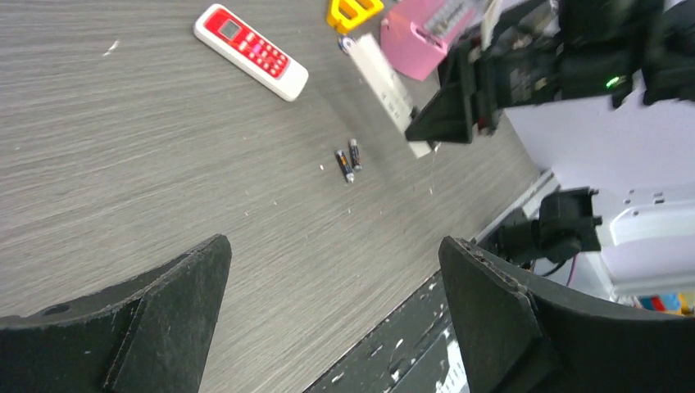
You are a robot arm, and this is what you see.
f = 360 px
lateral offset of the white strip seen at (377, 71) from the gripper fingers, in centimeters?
3.9 centimeters right
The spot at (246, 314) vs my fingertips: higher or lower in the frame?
lower
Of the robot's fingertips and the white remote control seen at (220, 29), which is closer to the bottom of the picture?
the robot's fingertips
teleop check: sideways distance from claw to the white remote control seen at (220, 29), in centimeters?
13.8 centimeters left
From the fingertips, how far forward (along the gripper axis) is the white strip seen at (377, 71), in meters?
0.292 meters
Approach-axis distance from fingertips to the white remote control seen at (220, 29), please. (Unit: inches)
12.5 inches
